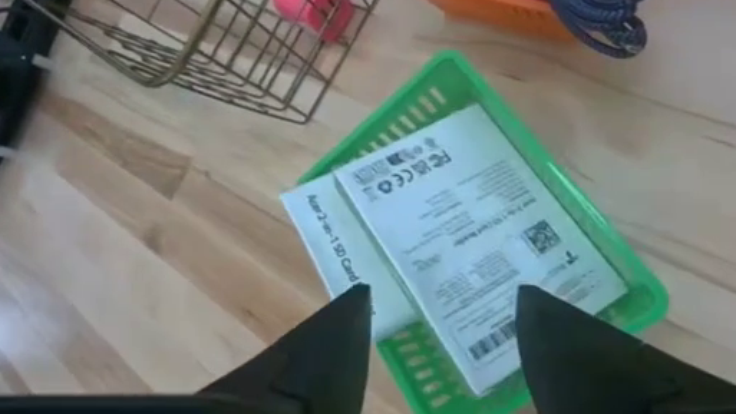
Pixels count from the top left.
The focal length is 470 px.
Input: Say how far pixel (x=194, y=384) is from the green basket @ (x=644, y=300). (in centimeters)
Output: 30.4
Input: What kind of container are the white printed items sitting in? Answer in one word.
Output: Basket
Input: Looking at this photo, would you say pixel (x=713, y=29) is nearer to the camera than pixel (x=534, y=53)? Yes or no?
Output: yes
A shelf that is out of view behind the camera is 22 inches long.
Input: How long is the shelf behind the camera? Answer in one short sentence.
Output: The shelf is 22 inches long.
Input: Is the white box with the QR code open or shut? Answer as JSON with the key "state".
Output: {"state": "shut"}
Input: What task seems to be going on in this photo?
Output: The gripper seems to be picking up or placing white boxes at a green basket.
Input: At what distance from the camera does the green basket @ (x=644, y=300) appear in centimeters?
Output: 18.1
